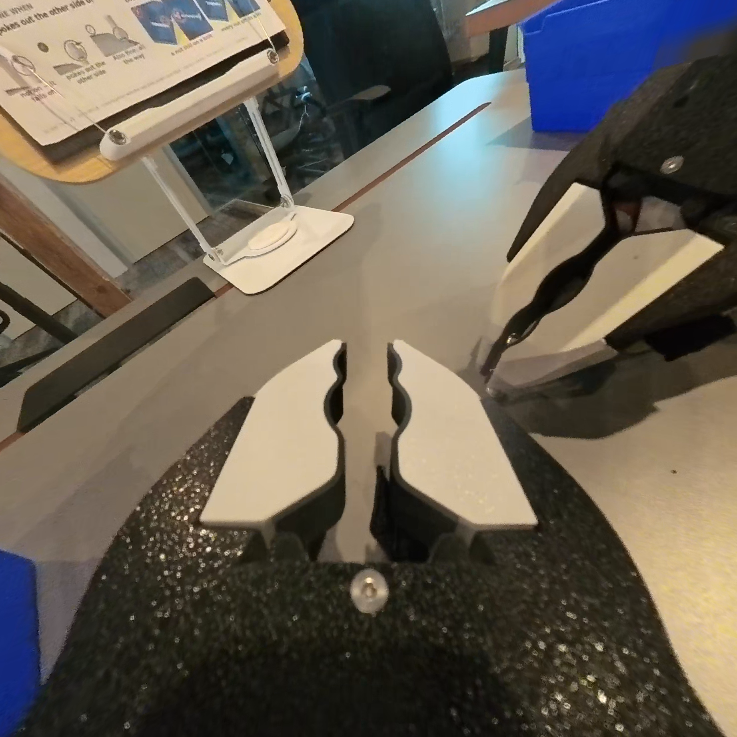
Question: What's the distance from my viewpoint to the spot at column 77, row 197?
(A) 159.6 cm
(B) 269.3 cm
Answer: (B) 269.3 cm

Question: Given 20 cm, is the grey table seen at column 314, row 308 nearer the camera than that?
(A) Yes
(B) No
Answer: (B) No

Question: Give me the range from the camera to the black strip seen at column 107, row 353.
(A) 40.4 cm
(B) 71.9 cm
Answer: (A) 40.4 cm

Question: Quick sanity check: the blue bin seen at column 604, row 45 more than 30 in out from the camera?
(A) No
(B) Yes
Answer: (A) No

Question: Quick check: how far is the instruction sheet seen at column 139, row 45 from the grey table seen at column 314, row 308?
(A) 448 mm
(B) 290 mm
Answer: (B) 290 mm

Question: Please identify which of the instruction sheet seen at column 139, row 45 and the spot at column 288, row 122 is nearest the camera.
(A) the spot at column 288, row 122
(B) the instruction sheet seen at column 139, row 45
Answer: (B) the instruction sheet seen at column 139, row 45

